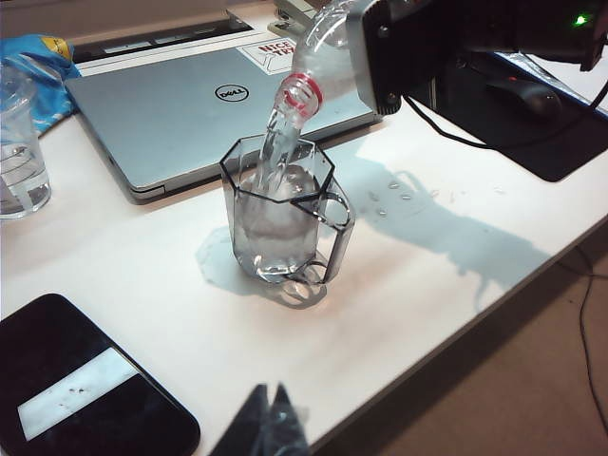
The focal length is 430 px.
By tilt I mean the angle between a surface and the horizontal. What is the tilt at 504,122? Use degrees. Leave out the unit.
0
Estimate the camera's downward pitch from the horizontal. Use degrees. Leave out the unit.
46
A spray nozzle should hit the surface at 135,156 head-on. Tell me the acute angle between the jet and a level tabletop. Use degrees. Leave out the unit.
90
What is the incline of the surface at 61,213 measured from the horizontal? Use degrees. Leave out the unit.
0
